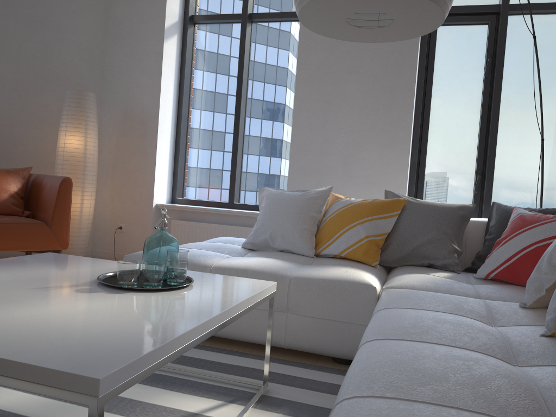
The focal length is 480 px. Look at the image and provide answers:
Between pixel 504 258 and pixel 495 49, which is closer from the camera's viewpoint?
pixel 504 258

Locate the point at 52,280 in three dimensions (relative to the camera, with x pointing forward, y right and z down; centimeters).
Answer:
(162, -76, 24)

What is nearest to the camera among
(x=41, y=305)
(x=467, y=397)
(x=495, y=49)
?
(x=467, y=397)

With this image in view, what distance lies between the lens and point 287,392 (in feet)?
6.22

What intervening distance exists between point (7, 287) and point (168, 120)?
134 inches

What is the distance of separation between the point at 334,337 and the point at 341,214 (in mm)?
874

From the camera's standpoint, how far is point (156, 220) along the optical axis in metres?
4.63

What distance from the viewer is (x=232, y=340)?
2538 millimetres

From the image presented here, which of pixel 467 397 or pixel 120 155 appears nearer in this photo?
pixel 467 397

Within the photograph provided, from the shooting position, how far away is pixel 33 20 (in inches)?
173

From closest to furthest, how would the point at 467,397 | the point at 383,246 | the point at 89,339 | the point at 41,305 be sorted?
the point at 467,397 < the point at 89,339 < the point at 41,305 < the point at 383,246

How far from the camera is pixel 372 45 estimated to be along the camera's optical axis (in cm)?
395

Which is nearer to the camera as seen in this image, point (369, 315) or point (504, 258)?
point (369, 315)

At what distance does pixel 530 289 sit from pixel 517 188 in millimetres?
2563

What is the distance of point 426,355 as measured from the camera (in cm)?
116

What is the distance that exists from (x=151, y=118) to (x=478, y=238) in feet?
10.2

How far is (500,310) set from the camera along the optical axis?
1755mm

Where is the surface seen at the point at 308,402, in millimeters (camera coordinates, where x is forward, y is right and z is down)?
(1828, 114, 735)

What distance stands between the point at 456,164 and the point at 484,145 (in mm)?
271

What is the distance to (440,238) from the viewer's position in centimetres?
270

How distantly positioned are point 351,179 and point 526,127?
1.55 meters

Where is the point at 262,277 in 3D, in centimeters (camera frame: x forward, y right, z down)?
(232, -7, 33)

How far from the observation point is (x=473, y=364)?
112 cm
